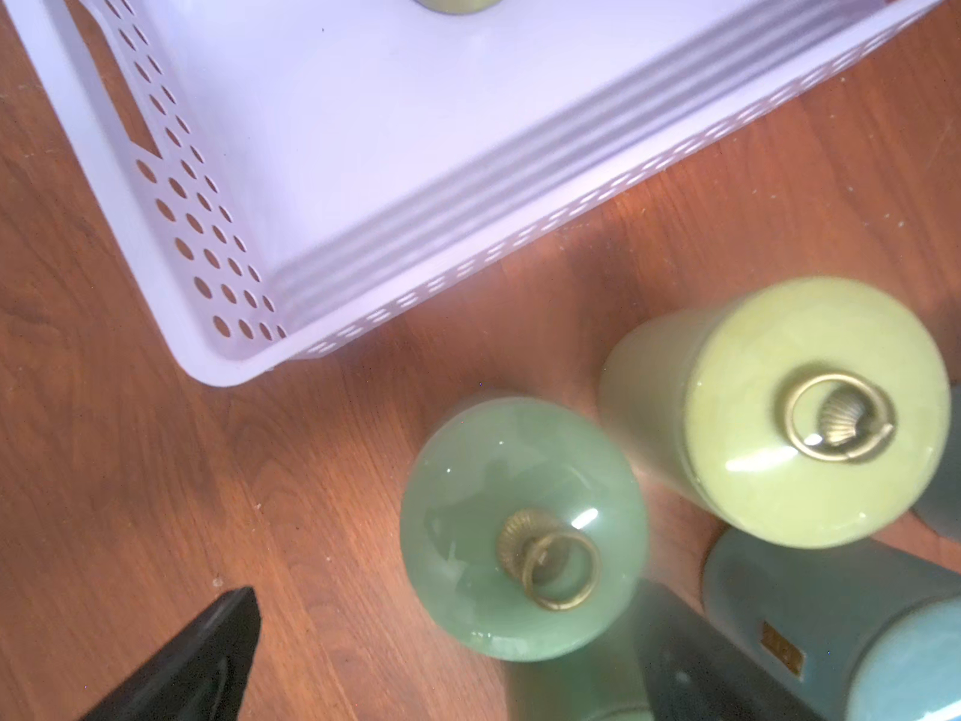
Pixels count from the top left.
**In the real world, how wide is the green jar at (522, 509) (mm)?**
78 mm.

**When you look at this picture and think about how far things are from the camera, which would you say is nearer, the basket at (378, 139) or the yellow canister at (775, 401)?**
The yellow canister.

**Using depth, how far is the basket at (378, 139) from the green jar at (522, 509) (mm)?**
187 mm.

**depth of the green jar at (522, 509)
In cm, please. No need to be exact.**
12 cm.

